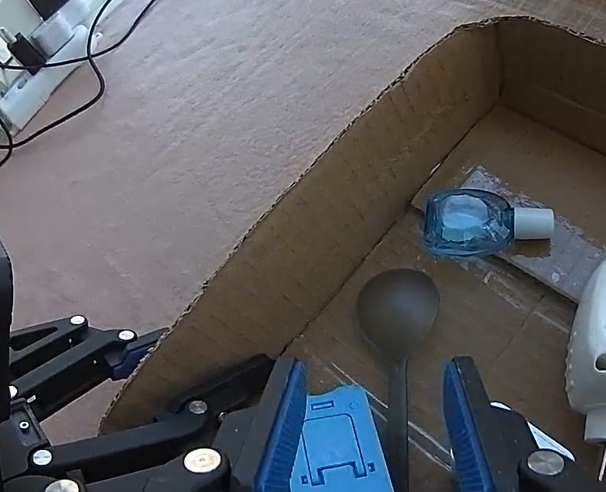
The surface at <250, 61> sits 33.2 cm from the camera.
From the camera's viewpoint, the farther of the surface at <569, 313> and the surface at <293, 23> is the surface at <293, 23>.
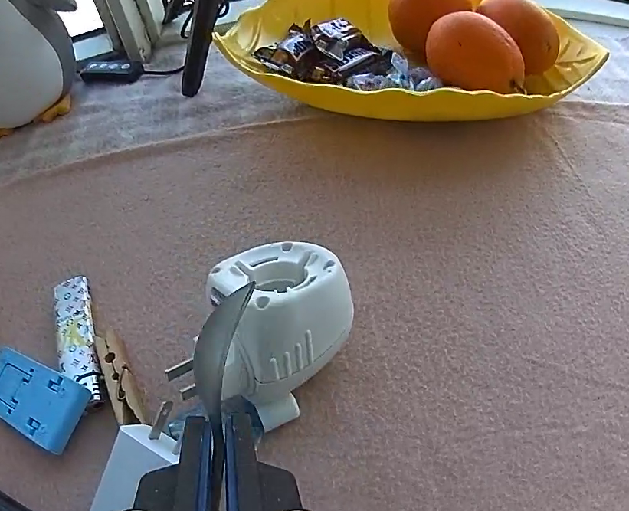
The surface at <467, 234> sits 26.0 cm from the camera.
From the camera's viewpoint, the farther of the surface at <564, 120> and the surface at <151, 232> is the surface at <564, 120>.
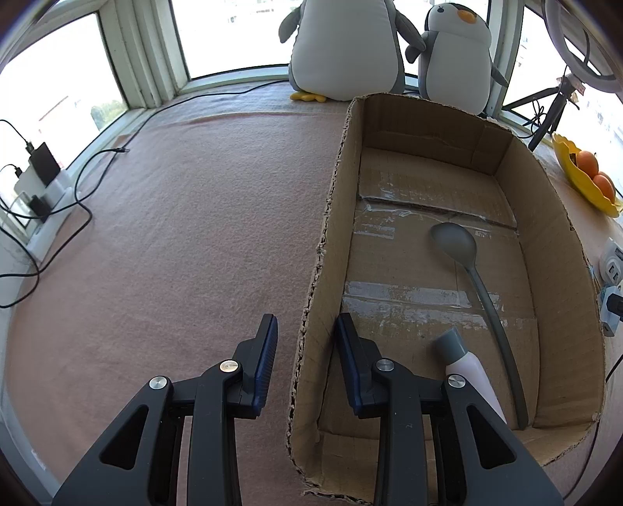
The surface at <387, 109> sits 18.2 cm from the camera.
From the camera's viewpoint, the farther of the surface at <114, 202> and the surface at <304, 330> is the surface at <114, 202>.
